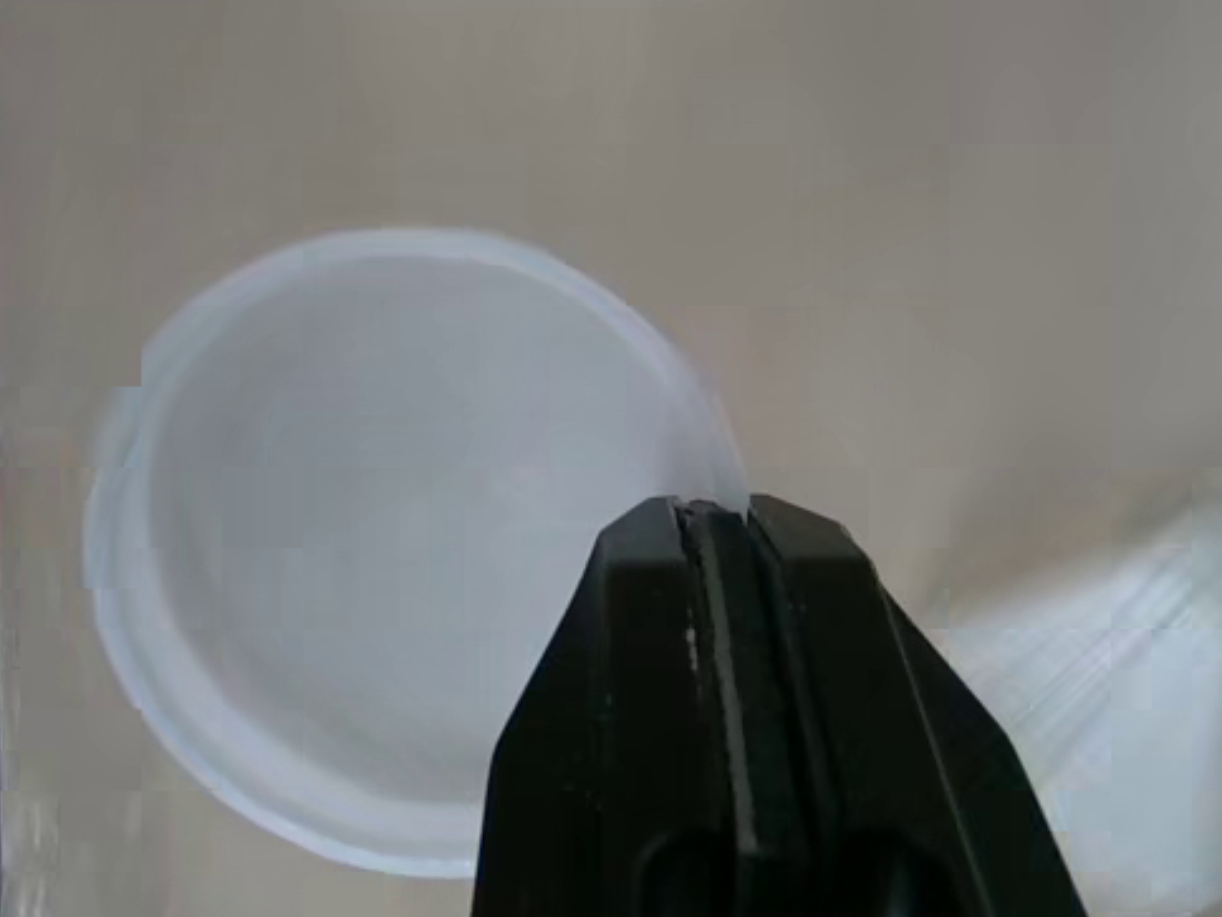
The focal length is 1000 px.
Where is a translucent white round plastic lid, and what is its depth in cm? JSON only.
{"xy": [337, 557], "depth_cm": 11.1}
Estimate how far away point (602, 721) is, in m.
0.062
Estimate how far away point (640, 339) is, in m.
0.103
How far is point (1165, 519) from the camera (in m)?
0.201
